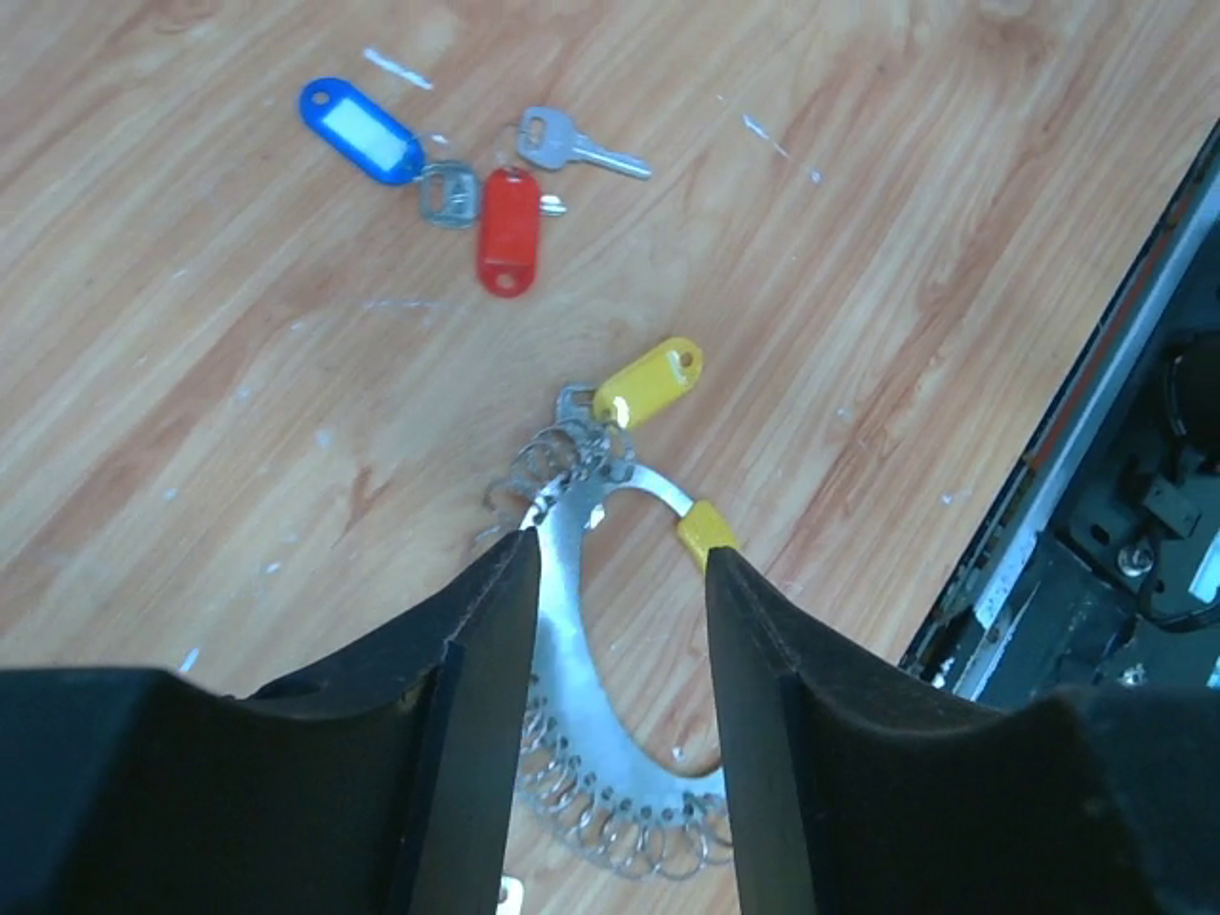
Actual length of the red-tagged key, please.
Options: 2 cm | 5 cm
5 cm
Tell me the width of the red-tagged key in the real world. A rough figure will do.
2 cm
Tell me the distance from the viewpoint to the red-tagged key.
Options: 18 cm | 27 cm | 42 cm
27 cm
